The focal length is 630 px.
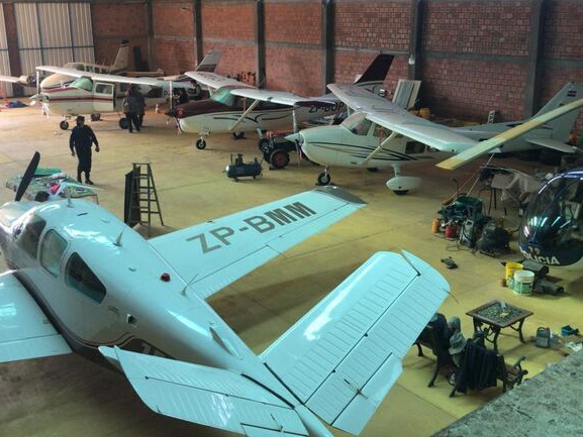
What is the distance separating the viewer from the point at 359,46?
22.8 meters

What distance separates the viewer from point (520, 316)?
25.5 feet

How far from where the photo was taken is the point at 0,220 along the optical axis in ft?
28.6

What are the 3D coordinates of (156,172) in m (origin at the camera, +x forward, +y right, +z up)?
(17.13, -3.70, 1.27)

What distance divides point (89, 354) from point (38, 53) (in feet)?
98.1

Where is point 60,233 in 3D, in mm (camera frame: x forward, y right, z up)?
(7340, -2705, -177)

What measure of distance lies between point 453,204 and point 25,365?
8.37m

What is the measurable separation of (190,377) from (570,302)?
6860mm

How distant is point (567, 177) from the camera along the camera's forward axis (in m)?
9.48

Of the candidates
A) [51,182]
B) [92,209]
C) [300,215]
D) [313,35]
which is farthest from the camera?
[313,35]

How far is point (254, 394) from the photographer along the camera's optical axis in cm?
459

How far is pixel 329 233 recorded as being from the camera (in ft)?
40.2

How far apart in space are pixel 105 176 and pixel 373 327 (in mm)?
12714

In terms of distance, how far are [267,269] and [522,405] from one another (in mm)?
8303

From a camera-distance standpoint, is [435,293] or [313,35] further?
[313,35]

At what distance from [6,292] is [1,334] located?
1.02 meters

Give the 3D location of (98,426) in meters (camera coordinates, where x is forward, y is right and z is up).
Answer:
(6.51, -2.00, -2.16)

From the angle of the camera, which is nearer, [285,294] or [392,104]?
[285,294]

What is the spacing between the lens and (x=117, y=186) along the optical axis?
51.4ft

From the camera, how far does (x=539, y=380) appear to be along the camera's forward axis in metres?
2.49

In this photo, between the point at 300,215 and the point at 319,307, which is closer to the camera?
the point at 319,307

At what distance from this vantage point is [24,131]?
2295cm

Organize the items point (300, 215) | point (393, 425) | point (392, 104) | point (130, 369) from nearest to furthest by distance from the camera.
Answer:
point (130, 369)
point (393, 425)
point (300, 215)
point (392, 104)
